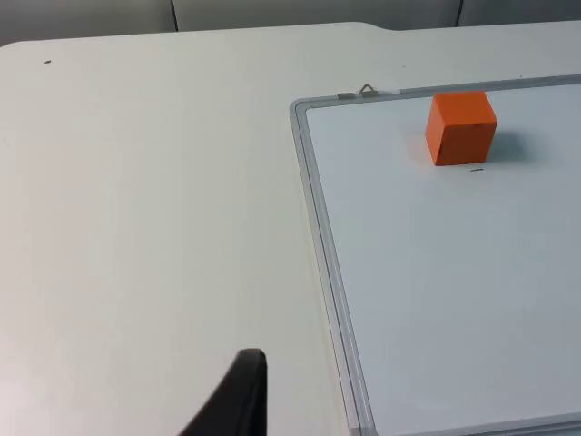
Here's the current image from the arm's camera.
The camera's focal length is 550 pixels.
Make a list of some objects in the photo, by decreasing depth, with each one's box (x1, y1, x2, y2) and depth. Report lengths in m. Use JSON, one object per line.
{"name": "orange cube", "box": [426, 92, 497, 165], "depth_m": 0.510}
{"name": "whiteboard", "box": [305, 84, 581, 436], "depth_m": 0.456}

